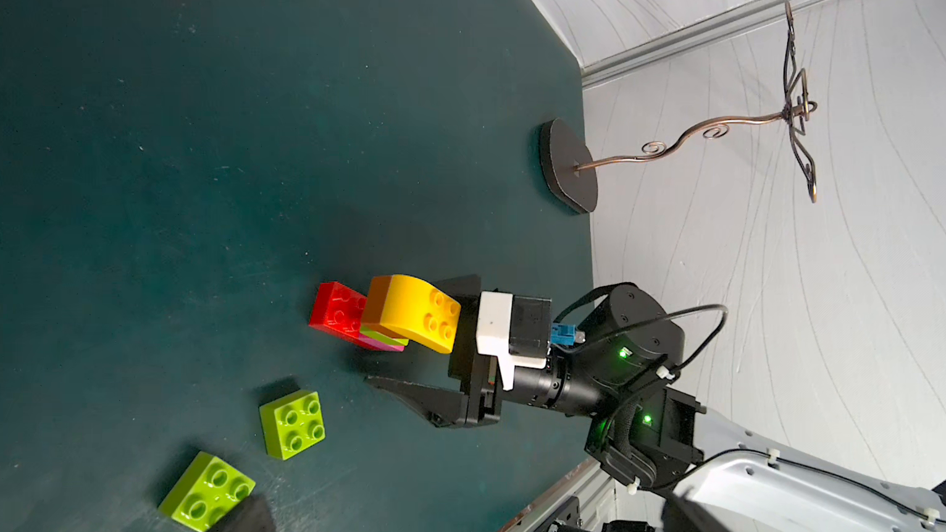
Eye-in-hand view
To push the yellow brick at column 413, row 310 toward the lime green brick at column 212, row 488, should I put my hand on the right or left side of the yellow brick at column 413, row 310, as seen from the camera?
=> right
Trimming a strip off just one side edge, which side, right or left, would you crop to cut out the yellow brick at column 413, row 310 but keep the lime green brick at column 212, row 488?
=> right
